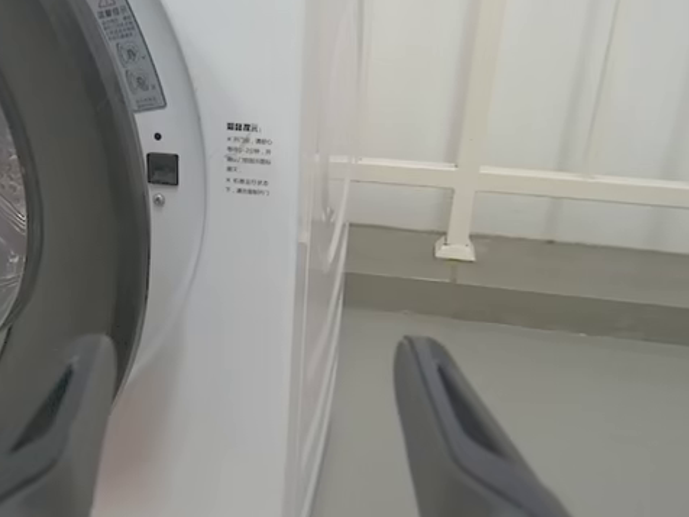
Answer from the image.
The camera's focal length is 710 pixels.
Please determine how far apart pixel 669,42 and the white railing at 607,183 are. Report lengths in m.

0.26

Is pixel 569,370 nearer to the camera than pixel 288,80, or the other way round?

pixel 288,80

Can you tell me which is farther away, the low kerb at 681,300 or pixel 284,461?

low kerb at 681,300

